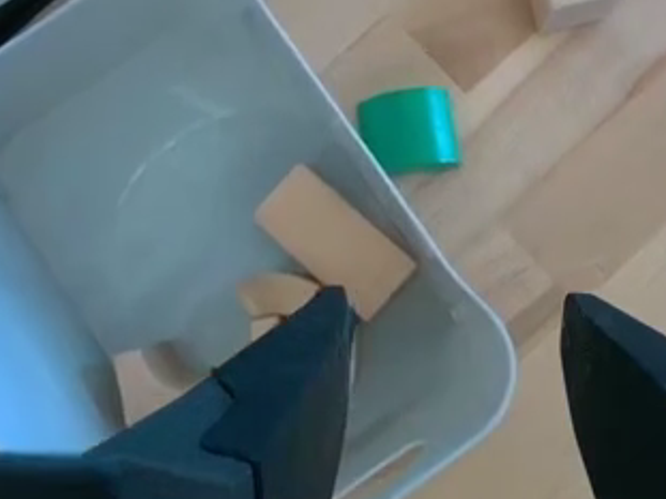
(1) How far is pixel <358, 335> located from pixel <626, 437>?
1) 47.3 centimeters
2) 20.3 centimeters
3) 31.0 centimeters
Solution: 2
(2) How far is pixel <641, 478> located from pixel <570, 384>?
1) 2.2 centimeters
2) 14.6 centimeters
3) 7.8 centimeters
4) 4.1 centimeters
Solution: 1
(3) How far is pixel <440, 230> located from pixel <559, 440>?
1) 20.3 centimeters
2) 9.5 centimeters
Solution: 2
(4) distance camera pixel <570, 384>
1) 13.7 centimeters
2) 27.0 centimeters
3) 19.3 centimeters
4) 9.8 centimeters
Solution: 4
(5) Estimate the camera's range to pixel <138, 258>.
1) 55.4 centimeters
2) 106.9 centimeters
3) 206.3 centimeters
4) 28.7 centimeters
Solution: 4
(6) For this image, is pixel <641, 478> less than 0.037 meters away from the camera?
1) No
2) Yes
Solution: 1
